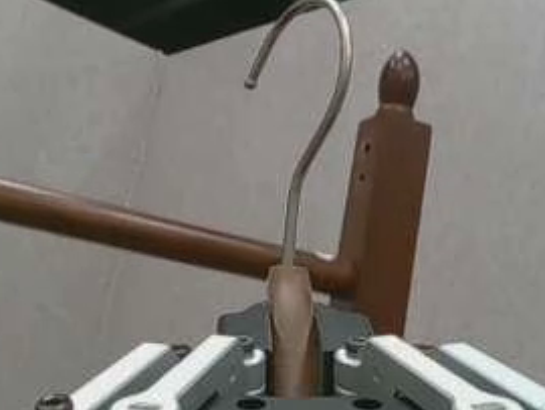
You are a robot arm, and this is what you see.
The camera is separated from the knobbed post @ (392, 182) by 0.50 m.
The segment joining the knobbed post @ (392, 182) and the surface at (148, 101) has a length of 2.04 m.
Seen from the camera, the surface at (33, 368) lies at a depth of 2.22 m.
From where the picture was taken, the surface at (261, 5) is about 5.36 m away.
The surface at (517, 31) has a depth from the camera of 1.47 m.
